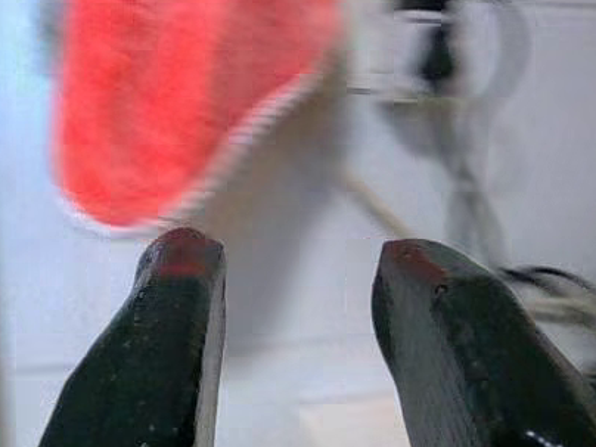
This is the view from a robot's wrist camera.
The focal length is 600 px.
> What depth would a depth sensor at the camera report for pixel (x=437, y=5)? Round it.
That's 44 cm.
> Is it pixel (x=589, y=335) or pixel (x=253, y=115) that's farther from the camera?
Farther: pixel (x=589, y=335)
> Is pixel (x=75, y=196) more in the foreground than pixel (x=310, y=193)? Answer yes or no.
yes
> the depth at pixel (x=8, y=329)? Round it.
The camera is 43 cm from pixel (x=8, y=329).
